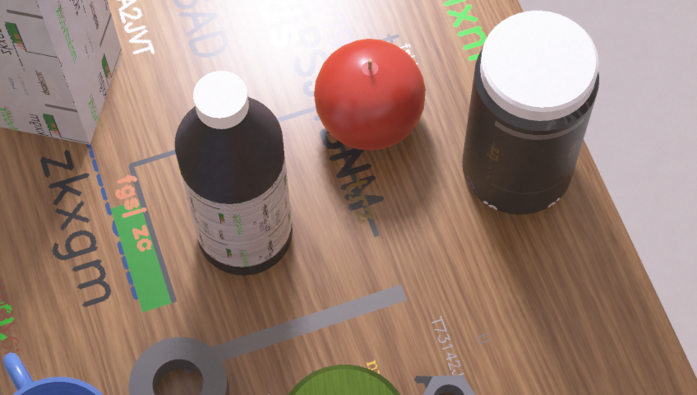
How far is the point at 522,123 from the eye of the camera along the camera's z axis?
860mm

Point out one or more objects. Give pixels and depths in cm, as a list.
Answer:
- jar [529, 111]: 84.6 cm

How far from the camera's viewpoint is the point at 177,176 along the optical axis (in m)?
0.989

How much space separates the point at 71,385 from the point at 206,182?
0.470 ft

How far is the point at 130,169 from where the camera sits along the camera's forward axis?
99.1cm

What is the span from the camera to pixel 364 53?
950mm

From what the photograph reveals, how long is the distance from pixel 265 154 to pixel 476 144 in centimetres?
15.4

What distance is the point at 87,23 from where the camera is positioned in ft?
3.083

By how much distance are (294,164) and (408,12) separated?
0.147 m

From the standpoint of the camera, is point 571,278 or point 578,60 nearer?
point 578,60

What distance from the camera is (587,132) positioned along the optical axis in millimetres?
2063

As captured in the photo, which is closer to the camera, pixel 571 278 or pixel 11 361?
pixel 11 361

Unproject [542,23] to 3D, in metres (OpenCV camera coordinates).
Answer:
(0.117, -0.105, 0.868)

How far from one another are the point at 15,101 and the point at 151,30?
0.408 ft

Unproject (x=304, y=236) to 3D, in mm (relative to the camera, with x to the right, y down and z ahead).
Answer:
(-30, 26, 968)

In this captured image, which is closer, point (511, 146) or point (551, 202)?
point (511, 146)

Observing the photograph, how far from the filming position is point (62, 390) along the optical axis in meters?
0.853

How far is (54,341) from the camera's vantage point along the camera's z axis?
0.938 m
